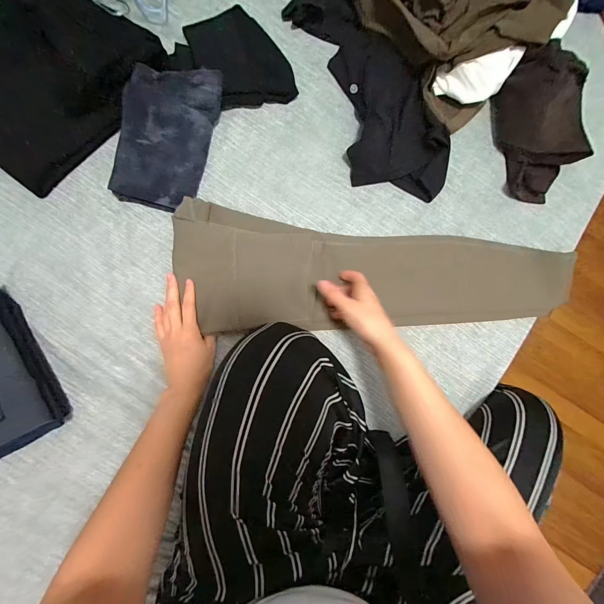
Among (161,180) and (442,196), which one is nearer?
(161,180)

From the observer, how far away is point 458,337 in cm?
50.6

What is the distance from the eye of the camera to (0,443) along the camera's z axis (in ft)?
1.270

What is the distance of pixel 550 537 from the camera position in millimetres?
887

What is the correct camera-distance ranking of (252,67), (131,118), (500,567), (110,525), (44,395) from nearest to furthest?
(500,567) < (110,525) < (44,395) < (131,118) < (252,67)

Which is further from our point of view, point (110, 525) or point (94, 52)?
point (94, 52)

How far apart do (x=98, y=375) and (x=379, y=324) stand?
0.420 meters

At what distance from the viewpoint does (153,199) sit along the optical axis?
1.581 ft

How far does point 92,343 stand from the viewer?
1.531ft

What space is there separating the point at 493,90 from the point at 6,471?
972mm

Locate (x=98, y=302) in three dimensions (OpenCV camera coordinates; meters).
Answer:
(-0.314, 0.000, 0.472)

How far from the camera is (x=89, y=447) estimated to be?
0.456 meters

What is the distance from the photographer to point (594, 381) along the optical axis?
0.993m

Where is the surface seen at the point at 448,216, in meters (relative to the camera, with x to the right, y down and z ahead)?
(0.253, -0.148, 0.529)

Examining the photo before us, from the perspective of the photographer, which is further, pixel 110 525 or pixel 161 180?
pixel 161 180

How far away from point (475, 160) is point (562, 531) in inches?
41.79

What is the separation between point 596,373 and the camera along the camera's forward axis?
99.1 centimetres

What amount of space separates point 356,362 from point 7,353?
1.602ft

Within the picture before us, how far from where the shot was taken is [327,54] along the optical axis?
0.550 meters

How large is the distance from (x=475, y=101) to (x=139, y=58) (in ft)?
1.804

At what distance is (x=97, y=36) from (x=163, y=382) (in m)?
0.507

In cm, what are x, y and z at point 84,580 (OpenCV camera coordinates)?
(-18.2, 23.3, 25.6)

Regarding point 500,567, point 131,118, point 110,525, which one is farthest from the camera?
point 131,118
